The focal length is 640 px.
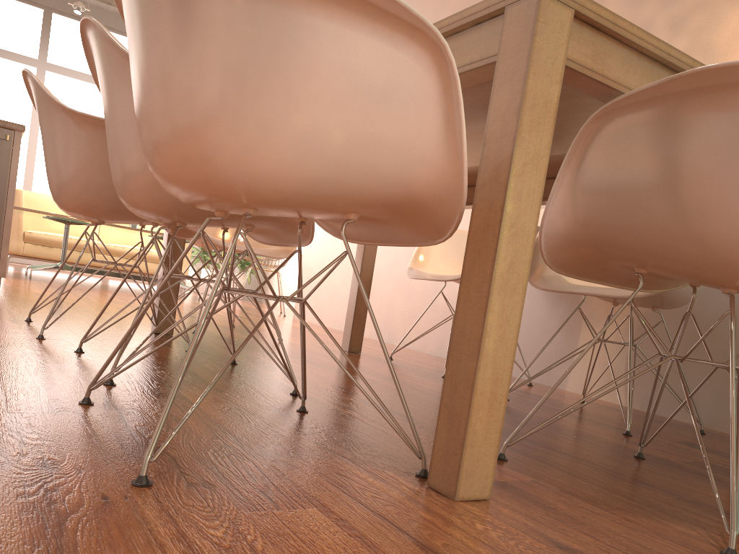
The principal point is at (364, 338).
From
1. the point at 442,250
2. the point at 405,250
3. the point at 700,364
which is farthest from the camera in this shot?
the point at 405,250

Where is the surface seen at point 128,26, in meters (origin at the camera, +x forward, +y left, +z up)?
(1.02, 0.38, 0.50)

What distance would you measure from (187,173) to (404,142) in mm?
339

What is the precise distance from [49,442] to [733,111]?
117 centimetres

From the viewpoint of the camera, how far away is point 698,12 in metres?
2.60

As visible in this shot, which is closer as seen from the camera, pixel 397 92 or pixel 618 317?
pixel 397 92

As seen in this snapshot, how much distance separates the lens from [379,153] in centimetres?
98

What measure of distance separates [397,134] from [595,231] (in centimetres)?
47

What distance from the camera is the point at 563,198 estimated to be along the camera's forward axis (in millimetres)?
1223

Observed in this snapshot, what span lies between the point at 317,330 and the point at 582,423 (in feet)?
8.85

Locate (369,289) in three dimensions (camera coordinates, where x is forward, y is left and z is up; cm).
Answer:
(320, -2, 25)

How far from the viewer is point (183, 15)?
0.89 meters

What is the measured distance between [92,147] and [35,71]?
6974 millimetres

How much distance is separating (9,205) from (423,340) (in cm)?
242

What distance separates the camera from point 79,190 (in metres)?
2.09

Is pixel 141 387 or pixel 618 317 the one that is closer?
pixel 141 387

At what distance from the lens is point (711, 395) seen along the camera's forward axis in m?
2.41

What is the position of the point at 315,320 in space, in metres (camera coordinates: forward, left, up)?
(5.21, 0.41, 0.15)

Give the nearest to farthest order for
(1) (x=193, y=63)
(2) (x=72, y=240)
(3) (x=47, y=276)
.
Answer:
(1) (x=193, y=63), (3) (x=47, y=276), (2) (x=72, y=240)

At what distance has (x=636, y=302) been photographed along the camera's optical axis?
2.21 metres

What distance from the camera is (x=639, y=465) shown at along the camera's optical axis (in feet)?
4.94

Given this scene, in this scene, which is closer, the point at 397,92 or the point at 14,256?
the point at 397,92

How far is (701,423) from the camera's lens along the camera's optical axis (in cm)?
223
